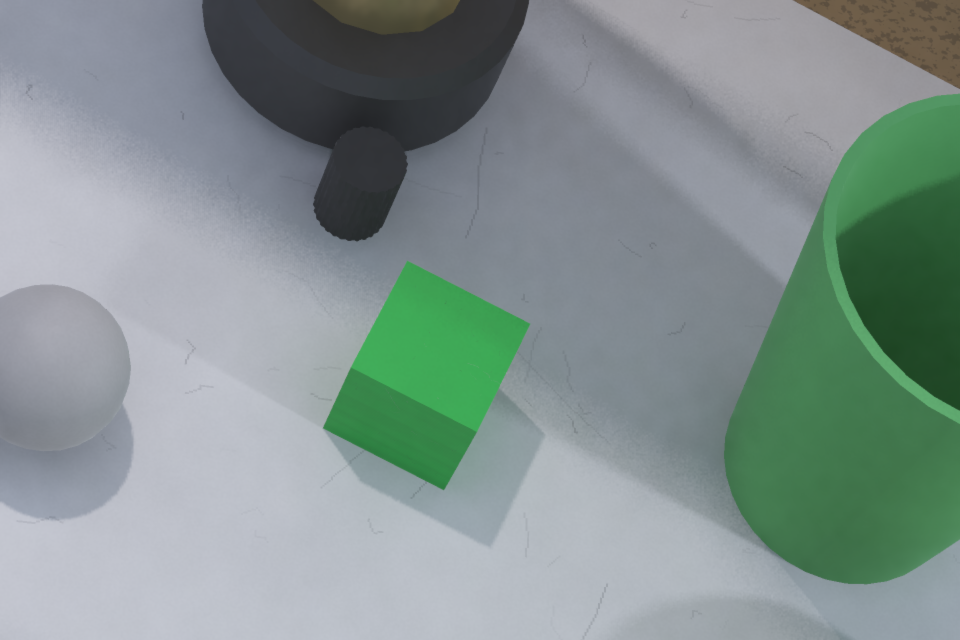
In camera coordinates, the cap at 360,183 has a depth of 75.1 centimeters.
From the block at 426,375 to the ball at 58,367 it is 8.9 centimeters.
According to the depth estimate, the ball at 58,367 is 69.3 centimeters from the camera.
